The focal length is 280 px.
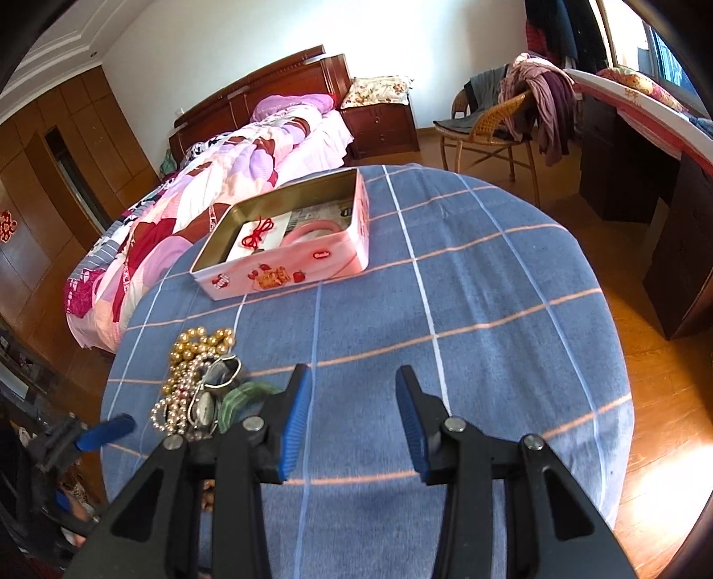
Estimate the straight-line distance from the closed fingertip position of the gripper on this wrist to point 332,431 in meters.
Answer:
0.059

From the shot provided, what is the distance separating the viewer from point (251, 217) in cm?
38.2

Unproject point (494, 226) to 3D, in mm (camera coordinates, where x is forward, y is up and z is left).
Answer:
(231, 75, -143)

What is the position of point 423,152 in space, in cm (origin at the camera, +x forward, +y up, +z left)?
(179.8, 115.6, -57.7)

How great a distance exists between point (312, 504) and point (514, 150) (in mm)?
1826

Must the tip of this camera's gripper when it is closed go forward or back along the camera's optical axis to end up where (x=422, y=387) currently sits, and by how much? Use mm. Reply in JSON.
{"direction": "forward", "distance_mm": 36}

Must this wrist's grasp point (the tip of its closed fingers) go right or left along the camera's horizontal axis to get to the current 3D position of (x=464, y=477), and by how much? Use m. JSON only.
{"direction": "right", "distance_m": 0.028}

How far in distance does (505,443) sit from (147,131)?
12.927 feet

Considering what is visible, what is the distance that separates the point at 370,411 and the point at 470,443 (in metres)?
0.107

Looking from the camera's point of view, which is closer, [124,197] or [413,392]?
[413,392]

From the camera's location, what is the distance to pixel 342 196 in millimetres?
350

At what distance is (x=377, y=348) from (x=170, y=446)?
15.6 cm

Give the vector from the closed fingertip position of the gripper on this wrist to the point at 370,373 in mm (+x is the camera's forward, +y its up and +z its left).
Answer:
(56, -12, -15)

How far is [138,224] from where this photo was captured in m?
0.788

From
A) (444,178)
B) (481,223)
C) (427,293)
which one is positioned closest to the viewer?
(427,293)

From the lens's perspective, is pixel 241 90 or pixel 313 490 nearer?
pixel 313 490

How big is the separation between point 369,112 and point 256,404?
6.953 feet

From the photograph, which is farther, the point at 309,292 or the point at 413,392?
the point at 309,292

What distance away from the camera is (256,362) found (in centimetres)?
22.3

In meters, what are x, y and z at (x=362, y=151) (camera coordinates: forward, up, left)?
(1.944, 1.224, -0.117)

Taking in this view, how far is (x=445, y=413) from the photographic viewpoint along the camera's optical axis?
8.2 cm

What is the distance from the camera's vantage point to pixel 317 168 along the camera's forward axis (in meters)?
1.317

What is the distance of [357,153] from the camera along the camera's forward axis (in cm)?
196.5

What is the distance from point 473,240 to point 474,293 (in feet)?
0.211

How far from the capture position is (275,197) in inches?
13.90

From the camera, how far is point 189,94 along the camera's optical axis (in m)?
1.861

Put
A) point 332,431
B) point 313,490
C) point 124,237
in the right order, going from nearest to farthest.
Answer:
point 313,490 < point 332,431 < point 124,237
